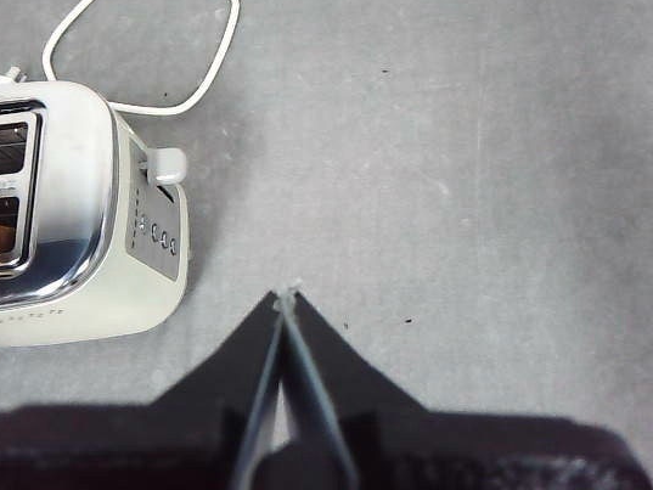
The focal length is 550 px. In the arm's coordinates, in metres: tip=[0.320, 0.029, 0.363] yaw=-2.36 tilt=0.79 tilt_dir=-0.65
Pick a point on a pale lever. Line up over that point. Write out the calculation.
Pale lever: at (165, 165)
Where the gripper would land: (346, 394)
Offset right in the picture ≈ -0.117 m
Offset up in the picture ≈ 0.144 m
Picture right, in the arm's axes = (cos(yaw), sin(yaw)) = (cos(-2.36), sin(-2.36)) = (-0.710, -0.704)
Picture up, in the arm's axes = (-sin(yaw), cos(yaw)) = (0.704, -0.710)
Move = offset right × picture right + offset up × picture up = -0.117 × (-0.710, -0.704) + 0.144 × (0.704, -0.710) = (0.184, -0.020) m
Goal = tip + move = (0.320, 0.029) + (0.184, -0.020) = (0.504, 0.009) m
Distance to move = √(0.184² + (-0.020)²) = 0.185 m
Lined up already (within 0.02 m)? 0.185 ≥ 0.02, so no
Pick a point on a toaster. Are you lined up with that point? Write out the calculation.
Toaster: at (77, 260)
Where the gripper would land: (346, 394)
Offset right in the picture ≈ -0.150 m
Offset up in the picture ≈ 0.064 m
Picture right, in the arm's axes = (cos(yaw), sin(yaw)) = (cos(-2.36), sin(-2.36)) = (-0.710, -0.704)
Picture up, in the arm's axes = (-sin(yaw), cos(yaw)) = (0.704, -0.710)
Move = offset right × picture right + offset up × picture up = -0.150 × (-0.710, -0.704) + 0.064 × (0.704, -0.710) = (0.152, 0.060) m
Goal = tip + move = (0.320, 0.029) + (0.152, 0.060) = (0.472, 0.089) m
Distance to move = √(0.152² + 0.060²) = 0.163 m
Lined up (within 0.02 m)? 0.163 ≥ 0.02, so no
